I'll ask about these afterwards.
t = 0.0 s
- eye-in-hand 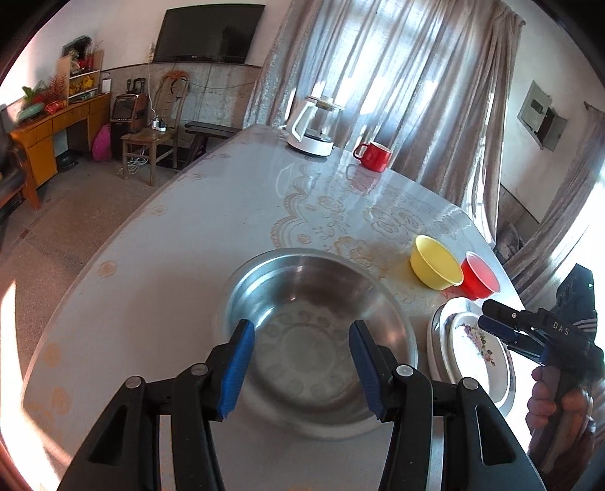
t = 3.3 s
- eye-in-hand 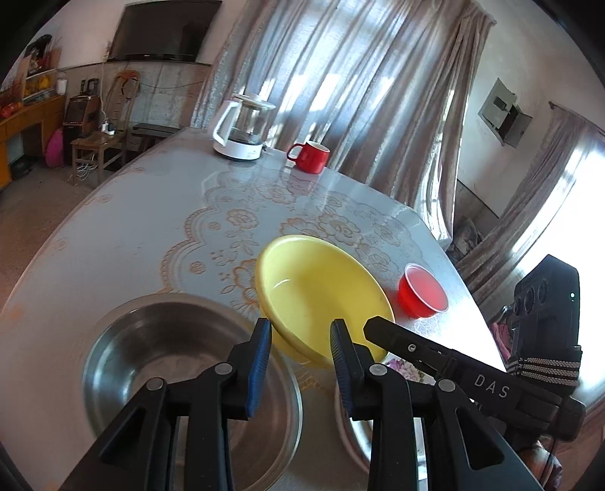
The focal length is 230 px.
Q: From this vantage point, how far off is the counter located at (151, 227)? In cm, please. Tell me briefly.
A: About 28.8 centimeters.
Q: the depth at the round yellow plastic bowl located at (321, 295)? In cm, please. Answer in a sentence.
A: I'd say 19.9 centimeters.
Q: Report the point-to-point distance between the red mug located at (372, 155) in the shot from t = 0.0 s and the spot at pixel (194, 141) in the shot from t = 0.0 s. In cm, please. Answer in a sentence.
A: It comes to 163.8 centimeters.
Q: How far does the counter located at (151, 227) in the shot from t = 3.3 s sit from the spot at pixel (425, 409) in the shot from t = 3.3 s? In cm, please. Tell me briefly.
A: 36.3 centimeters or so.
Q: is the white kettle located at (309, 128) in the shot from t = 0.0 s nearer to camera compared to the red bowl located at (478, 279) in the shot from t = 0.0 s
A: no
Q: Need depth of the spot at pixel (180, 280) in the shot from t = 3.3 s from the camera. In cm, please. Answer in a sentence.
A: The depth is 25.3 centimeters.
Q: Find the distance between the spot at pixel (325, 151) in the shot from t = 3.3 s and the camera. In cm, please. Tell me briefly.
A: About 63.7 centimeters.
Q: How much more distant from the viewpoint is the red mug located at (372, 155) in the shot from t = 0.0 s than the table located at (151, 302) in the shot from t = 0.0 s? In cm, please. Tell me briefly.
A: Something like 47.5 centimeters.
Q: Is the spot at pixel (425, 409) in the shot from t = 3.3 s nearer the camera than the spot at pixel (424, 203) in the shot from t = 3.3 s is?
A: yes
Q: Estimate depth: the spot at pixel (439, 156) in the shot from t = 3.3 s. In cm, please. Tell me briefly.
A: 151.1 centimeters or so.
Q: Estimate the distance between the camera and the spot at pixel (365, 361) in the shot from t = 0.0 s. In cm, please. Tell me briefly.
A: Close to 8.5 centimeters.
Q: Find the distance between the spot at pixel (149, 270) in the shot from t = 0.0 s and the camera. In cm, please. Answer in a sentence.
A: I'd estimate 21.7 centimeters.
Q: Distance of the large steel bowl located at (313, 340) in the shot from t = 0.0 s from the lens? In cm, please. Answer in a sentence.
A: It's about 22.4 centimeters away.
